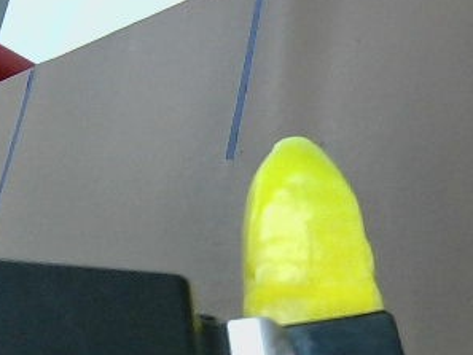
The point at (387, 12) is 0.000 metres above the table.
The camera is 0.381 metres above the table.
